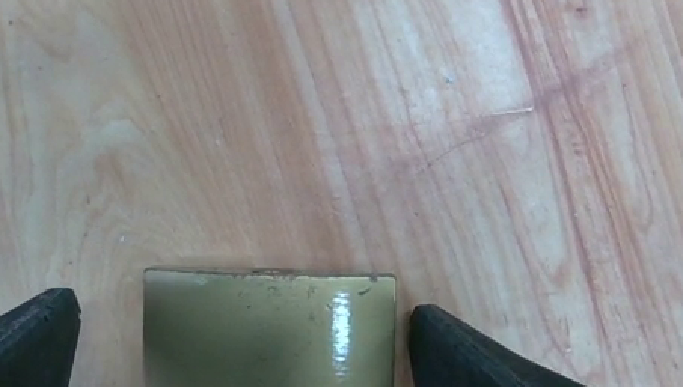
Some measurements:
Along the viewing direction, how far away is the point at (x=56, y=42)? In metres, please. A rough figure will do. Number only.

0.16

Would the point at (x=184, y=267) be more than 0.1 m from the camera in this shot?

yes

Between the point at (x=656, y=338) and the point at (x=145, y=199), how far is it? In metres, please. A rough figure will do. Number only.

0.12

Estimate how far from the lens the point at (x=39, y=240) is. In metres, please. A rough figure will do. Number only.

0.16

